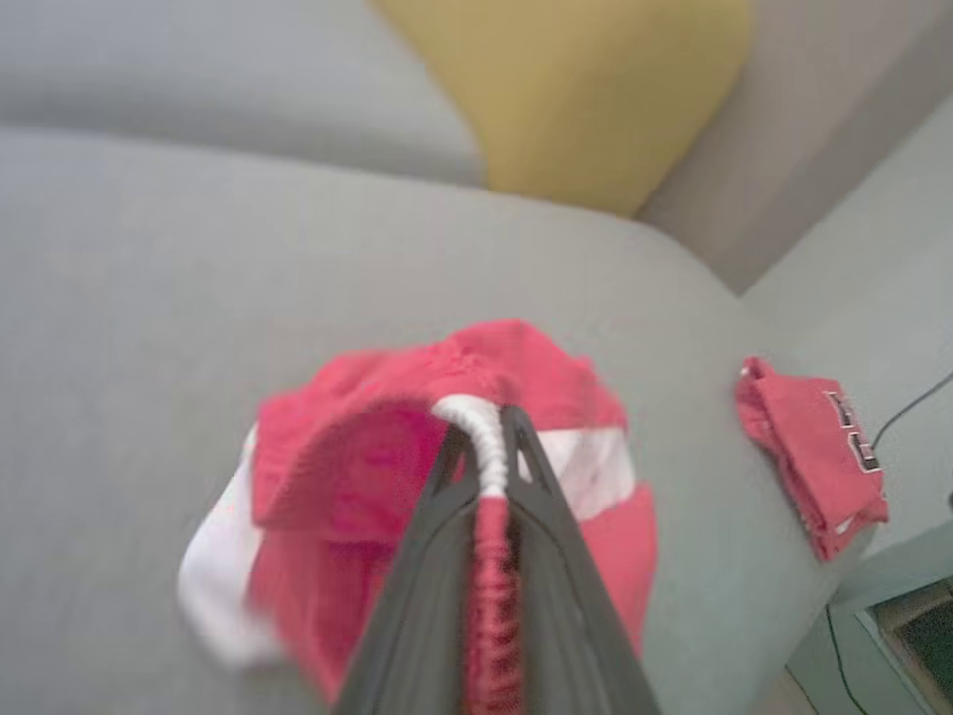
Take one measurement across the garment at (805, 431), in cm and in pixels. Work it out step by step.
Physical size: about 17.4 cm
Opposite edges: (765, 360), (862, 529)
Size in pixels = sqrt((862 - 765)^2 + (529 - 360)^2) = 195 px
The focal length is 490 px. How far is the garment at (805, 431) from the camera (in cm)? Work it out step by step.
Distance = focal length * physical size / size in pixels = 490 * 17.4 / 195 = 43.7 cm
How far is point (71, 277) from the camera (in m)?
0.219
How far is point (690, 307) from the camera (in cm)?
57.0
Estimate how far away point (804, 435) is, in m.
0.434
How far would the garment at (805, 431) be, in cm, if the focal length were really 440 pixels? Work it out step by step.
Distance = focal length * physical size / size in pixels = 440 * 17.4 / 195 = 39.3 cm
